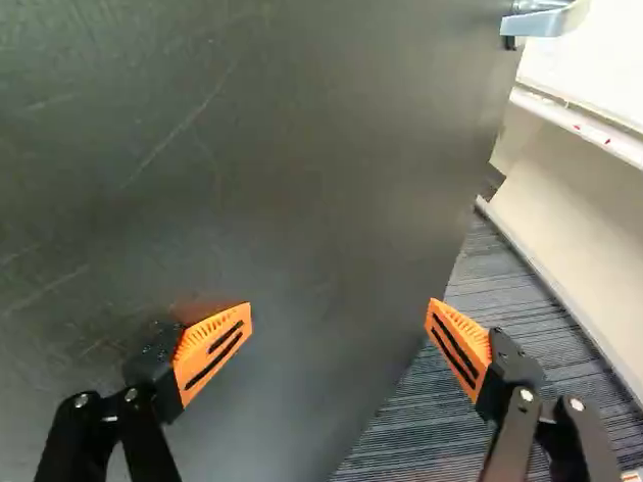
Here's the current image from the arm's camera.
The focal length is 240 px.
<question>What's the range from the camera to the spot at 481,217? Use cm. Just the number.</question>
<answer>145.0</answer>
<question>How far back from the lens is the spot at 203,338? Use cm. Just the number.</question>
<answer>13.5</answer>
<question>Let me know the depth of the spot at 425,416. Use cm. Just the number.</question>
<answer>81.9</answer>
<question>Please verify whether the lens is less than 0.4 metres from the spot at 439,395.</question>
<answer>Nope</answer>
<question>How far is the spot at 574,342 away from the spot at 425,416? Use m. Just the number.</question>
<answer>0.675</answer>
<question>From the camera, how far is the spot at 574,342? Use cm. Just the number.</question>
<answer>89.2</answer>
